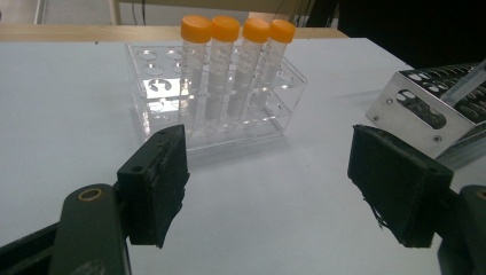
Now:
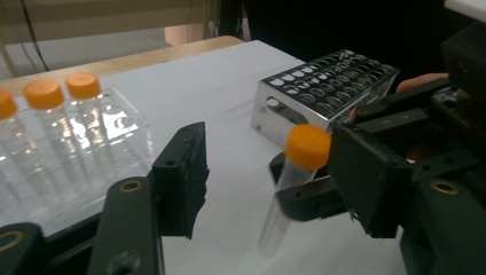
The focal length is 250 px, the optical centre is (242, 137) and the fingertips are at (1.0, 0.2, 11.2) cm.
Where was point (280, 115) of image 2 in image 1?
[409, 110]
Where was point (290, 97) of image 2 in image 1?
[431, 94]
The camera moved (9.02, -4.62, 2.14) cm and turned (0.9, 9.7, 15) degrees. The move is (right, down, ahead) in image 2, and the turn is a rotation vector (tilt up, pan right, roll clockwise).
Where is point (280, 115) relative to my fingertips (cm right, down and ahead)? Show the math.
In image 1: (409, 110)
Lens distortion: small
With the camera's turn undone = (409, 110) rotated by (-0.9, -9.7, -15) degrees = (343, 83)
Shift in x = 343 − 280 = 63 px
Pixels from centre = 343 − 242 = 101 px
Depth = (focal length × move right − pixels from centre × move ahead) ÷ shift = (250 × 9.02 − 101 × 2.14) ÷ 63 = (2255 − 216.14) ÷ 63 = 2038.86 ÷ 63 = 32.4 cm
Right of the camera = (x − centre x) × depth ÷ focal length = (280 − 242) × 32.4 ÷ 250 = 4.9 cm
Down from the camera = (y − centre y) × depth ÷ focal length = (115 − 137) × 32.4 ÷ 250 = -2.9 cm
Offset = (right, down, depth) − fingertips = (4.9, -2.9, 32.4) − (1.0, 0.2, 11.2) = (3.9, -3.1, 21.2) cm
If I closed now, would that point be between the fingertips? no
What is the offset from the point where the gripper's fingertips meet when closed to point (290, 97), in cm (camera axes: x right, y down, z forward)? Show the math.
In image 1: (431, 94)
Lens distortion: small
With the camera's turn undone = (431, 94) rotated by (-0.9, -9.7, -15) degrees = (357, 65)
Shift in x = 357 − 290 = 67 px
Pixels from centre = 357 − 242 = 115 px
Depth = (focal length × move right − pixels from centre × move ahead) ÷ shift = (250 × 9.02 − 115 × 2.14) ÷ 67 = (2255 − 246.1) ÷ 67 = 2008.9 ÷ 67 = 30.0 cm
Right of the camera = (x − centre x) × depth ÷ focal length = (290 − 242) × 30.0 ÷ 250 = 5.8 cm
Down from the camera = (y − centre y) × depth ÷ focal length = (97 − 137) × 30.0 ÷ 250 = -4.8 cm
Offset = (right, down, depth) − fingertips = (5.8, -4.8, 30.0) − (1.0, 0.2, 11.2) = (4.8, -5.0, 18.8) cm
If I closed now, would that point be between the fingertips? no
